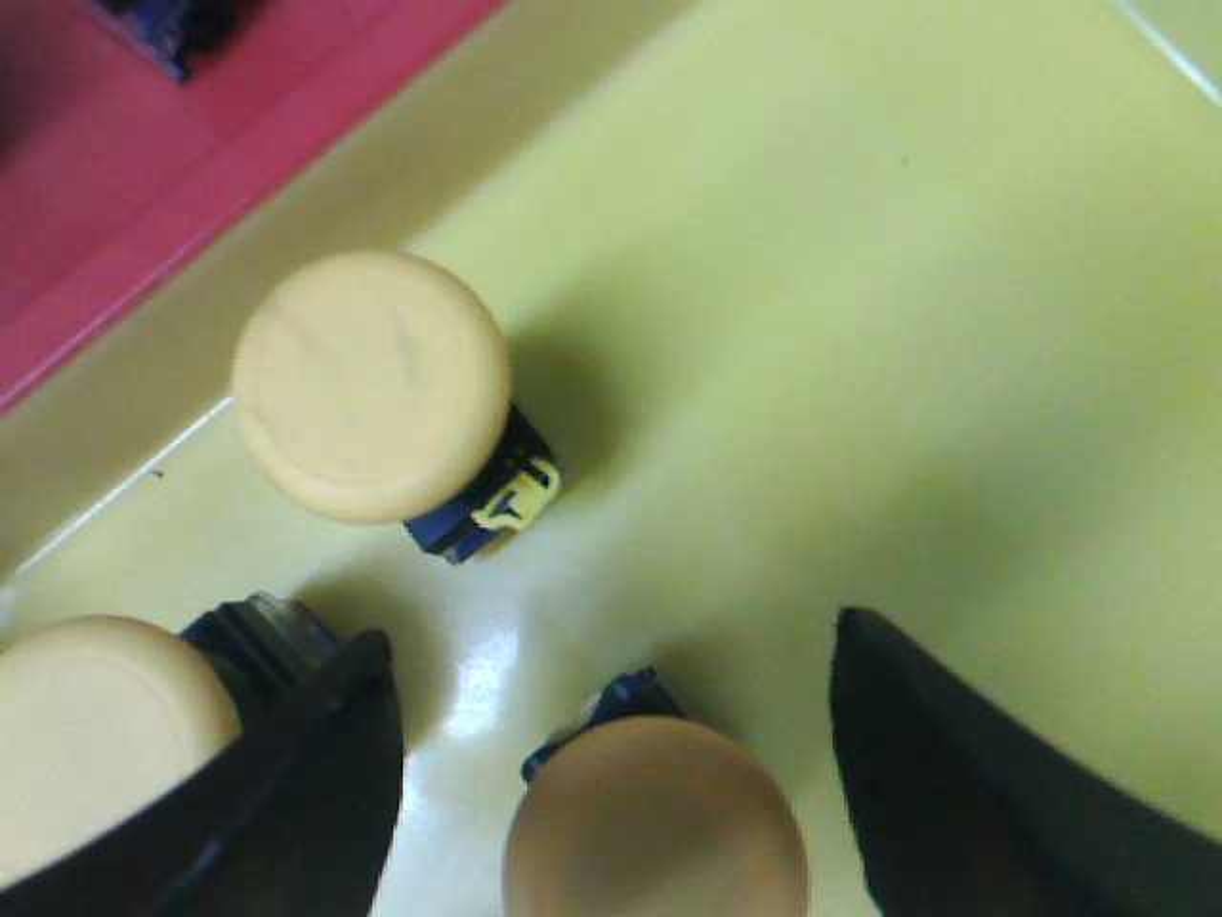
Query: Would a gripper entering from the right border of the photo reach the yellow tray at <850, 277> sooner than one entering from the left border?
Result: Yes.
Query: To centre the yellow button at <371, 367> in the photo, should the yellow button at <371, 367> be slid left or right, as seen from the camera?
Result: Right.
